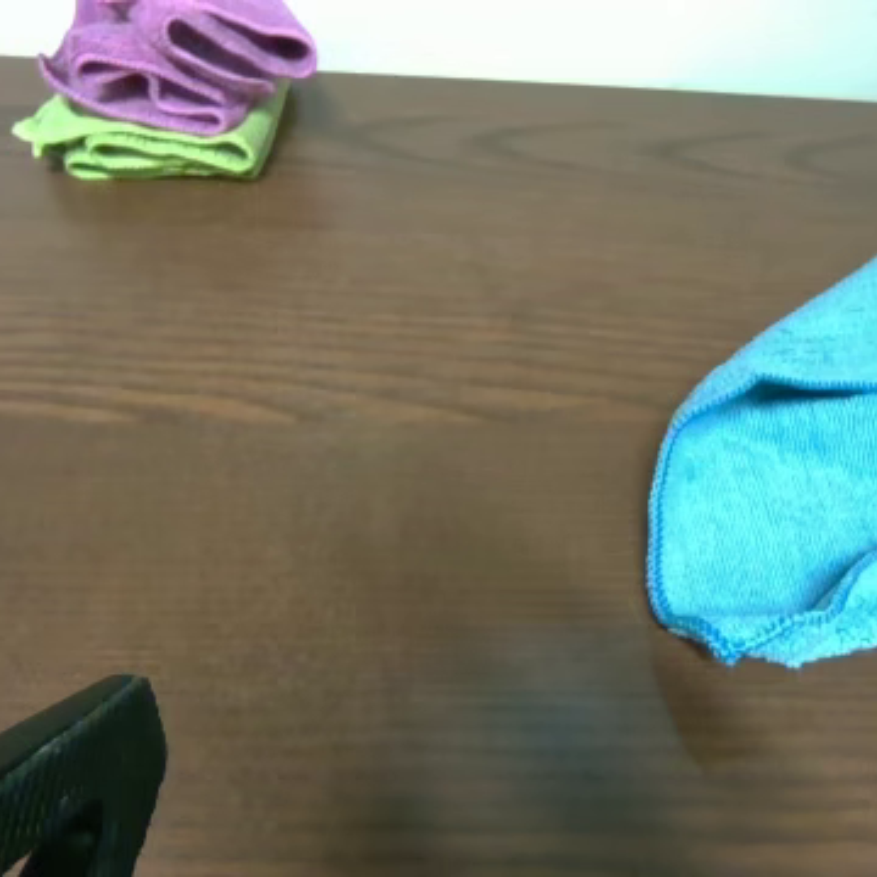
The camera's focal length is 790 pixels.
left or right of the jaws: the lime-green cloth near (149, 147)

Left, as far as I can tell.

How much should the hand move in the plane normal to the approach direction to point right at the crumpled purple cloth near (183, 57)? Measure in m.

The sideways and vertical offset from the gripper's axis to the crumpled purple cloth near (183, 57) is 0.166m left and 0.071m up.

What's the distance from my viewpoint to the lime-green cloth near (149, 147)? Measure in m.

0.414m from the camera.

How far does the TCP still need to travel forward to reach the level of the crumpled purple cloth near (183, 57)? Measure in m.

0.362m ahead.

